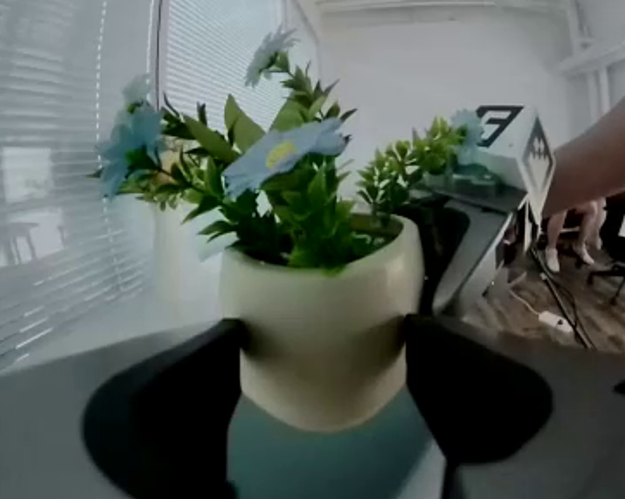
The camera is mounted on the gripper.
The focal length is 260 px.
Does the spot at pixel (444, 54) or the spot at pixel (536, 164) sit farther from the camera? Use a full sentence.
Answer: Checking the spot at pixel (444, 54) against the spot at pixel (536, 164), the farther from the camera turns out to be the spot at pixel (444, 54).
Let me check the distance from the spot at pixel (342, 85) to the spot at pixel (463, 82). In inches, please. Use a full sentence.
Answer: The real-world distance between the spot at pixel (342, 85) and the spot at pixel (463, 82) is approximately 55.8 inches.
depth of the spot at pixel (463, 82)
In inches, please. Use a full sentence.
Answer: The range from the camera to the spot at pixel (463, 82) is 88.7 inches.
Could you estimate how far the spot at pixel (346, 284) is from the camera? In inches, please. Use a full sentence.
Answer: In this image, the depth of the spot at pixel (346, 284) is roughly 3.5 inches.
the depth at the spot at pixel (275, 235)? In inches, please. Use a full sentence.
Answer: The scene depth at the spot at pixel (275, 235) is 4.2 inches.
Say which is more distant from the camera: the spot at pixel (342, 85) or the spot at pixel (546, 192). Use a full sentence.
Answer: Of the spot at pixel (342, 85) and the spot at pixel (546, 192), the camera is farther from the spot at pixel (342, 85).
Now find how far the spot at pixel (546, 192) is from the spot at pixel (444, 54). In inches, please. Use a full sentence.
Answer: The real-world distance between the spot at pixel (444, 54) and the spot at pixel (546, 192) is approximately 127.8 inches.
